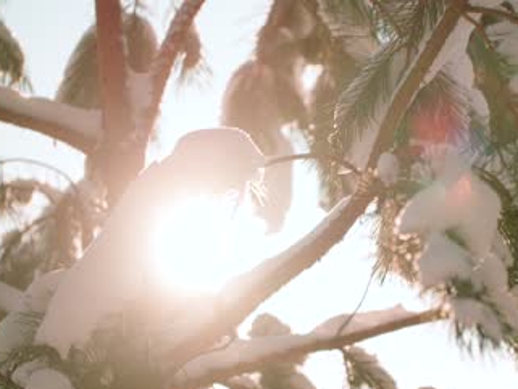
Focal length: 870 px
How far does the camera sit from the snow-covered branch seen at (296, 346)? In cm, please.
169

